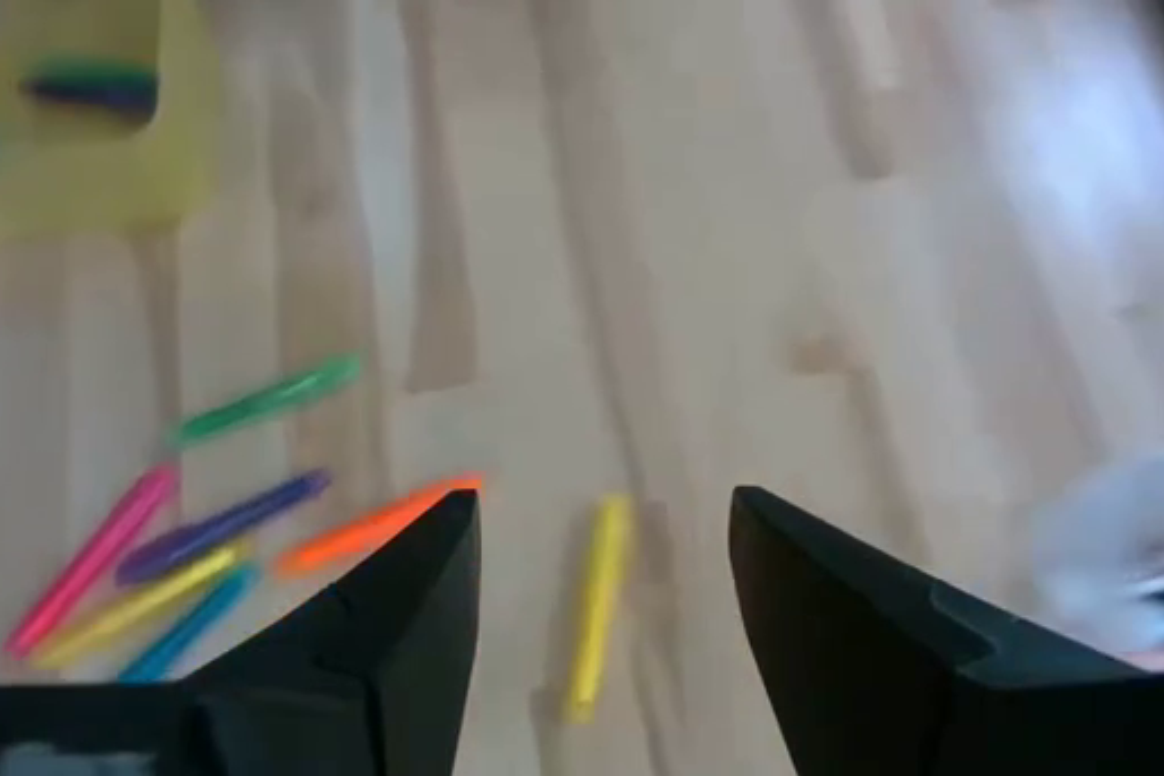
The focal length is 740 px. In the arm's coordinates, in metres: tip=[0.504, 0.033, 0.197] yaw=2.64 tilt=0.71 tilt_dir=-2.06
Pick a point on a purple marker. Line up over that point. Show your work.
Purple marker: pixel (188, 541)
Where the gripper would land: (578, 618)
Error right in the picture ≈ -0.157 m
Error up in the picture ≈ 0.028 m
Picture right, in the arm's axes = (cos(yaw), sin(yaw)) = (cos(2.64), sin(2.64)) = (-0.877, 0.481)
Picture up, in the arm's axes = (-sin(yaw), cos(yaw)) = (-0.481, -0.877)
Move = error right × picture right + error up × picture up = -0.157 × (-0.877, 0.481) + 0.028 × (-0.481, -0.877) = (0.124, -0.100) m
Goal = tip + move = (0.504, 0.033) + (0.124, -0.100) = (0.628, -0.067) m
Distance to move = √(0.124² + (-0.100)²) = 0.159 m
Lined up before moving (within 0.02 m)? 0.159 ≥ 0.02, so no
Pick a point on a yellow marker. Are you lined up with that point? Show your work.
Yellow marker: pixel (615, 512)
Where the gripper would land: (578, 618)
Error right in the picture ≈ 0.016 m
Error up in the picture ≈ 0.043 m
Picture right, in the arm's axes = (cos(yaw), sin(yaw)) = (cos(2.64), sin(2.64)) = (-0.877, 0.481)
Picture up, in the arm's axes = (-sin(yaw), cos(yaw)) = (-0.481, -0.877)
Move = error right × picture right + error up × picture up = 0.016 × (-0.877, 0.481) + 0.043 × (-0.481, -0.877) = (-0.035, -0.030) m
Goal = tip + move = (0.504, 0.033) + (-0.035, -0.030) = (0.469, 0.003) m
Distance to move = √((-0.035)² + (-0.030)²) = 0.046 m
Lined up (within 0.02 m)? 0.046 ≥ 0.02, so no
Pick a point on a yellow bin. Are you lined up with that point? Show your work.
Yellow bin: pixel (73, 173)
Where the gripper would land: (578, 618)
Error right in the picture ≈ -0.207 m
Error up in the picture ≈ 0.169 m
Picture right, in the arm's axes = (cos(yaw), sin(yaw)) = (cos(2.64), sin(2.64)) = (-0.877, 0.481)
Picture up, in the arm's axes = (-sin(yaw), cos(yaw)) = (-0.481, -0.877)
Move = error right × picture right + error up × picture up = -0.207 × (-0.877, 0.481) + 0.169 × (-0.481, -0.877) = (0.100, -0.248) m
Goal = tip + move = (0.504, 0.033) + (0.100, -0.248) = (0.604, -0.215) m
Distance to move = √(0.100² + (-0.248)²) = 0.267 m
Lined up (within 0.02 m)? 0.267 ≥ 0.02, so no
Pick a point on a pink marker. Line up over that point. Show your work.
Pink marker: pixel (150, 494)
Where the gripper would land: (578, 618)
Error right in the picture ≈ -0.176 m
Error up in the picture ≈ 0.047 m
Picture right, in the arm's axes = (cos(yaw), sin(yaw)) = (cos(2.64), sin(2.64)) = (-0.877, 0.481)
Picture up, in the arm's axes = (-sin(yaw), cos(yaw)) = (-0.481, -0.877)
Move = error right × picture right + error up × picture up = -0.176 × (-0.877, 0.481) + 0.047 × (-0.481, -0.877) = (0.132, -0.126) m
Goal = tip + move = (0.504, 0.033) + (0.132, -0.126) = (0.636, -0.093) m
Distance to move = √(0.132² + (-0.126)²) = 0.182 m
Lined up before moving (within 0.02 m)? 0.182 ≥ 0.02, so no
